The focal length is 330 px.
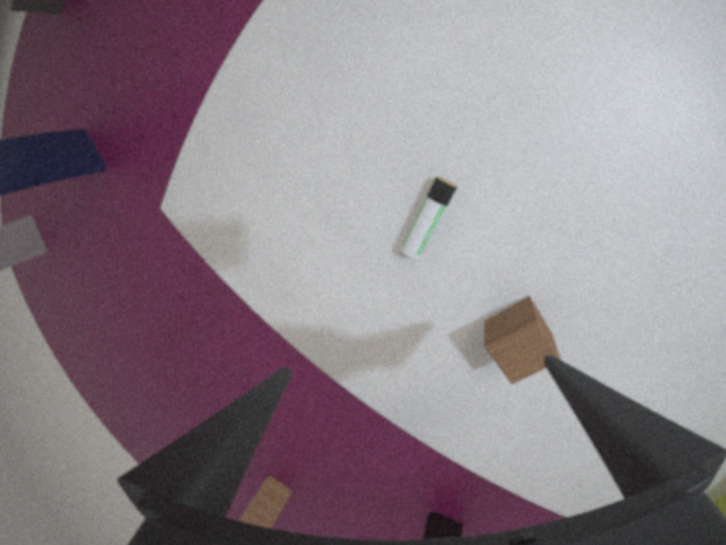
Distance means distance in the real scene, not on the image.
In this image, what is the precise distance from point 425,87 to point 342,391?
3.747 ft

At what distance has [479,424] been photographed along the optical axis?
0.247 meters

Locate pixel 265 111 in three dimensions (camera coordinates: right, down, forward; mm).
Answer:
(-73, -111, 211)

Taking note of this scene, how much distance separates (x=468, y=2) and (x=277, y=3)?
0.441ft

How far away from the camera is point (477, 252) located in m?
0.197

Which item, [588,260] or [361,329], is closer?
[588,260]

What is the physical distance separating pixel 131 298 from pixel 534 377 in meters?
1.881

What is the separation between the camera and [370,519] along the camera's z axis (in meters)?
1.541

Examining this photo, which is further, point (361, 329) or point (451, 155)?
point (361, 329)

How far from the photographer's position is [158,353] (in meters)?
1.578

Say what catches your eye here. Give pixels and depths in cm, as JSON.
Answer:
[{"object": "battery", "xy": [427, 218], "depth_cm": 18.6}, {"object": "cube", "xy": [520, 341], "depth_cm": 17.2}]

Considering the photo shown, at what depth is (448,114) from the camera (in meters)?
0.173

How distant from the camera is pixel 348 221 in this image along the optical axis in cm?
21.9

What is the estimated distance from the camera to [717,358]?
0.509 feet

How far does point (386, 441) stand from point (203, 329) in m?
0.880

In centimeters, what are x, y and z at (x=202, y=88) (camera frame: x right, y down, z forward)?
(-57.7, -59.9, 93.3)

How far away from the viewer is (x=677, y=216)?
141 mm

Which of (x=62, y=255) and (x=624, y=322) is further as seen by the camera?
(x=62, y=255)
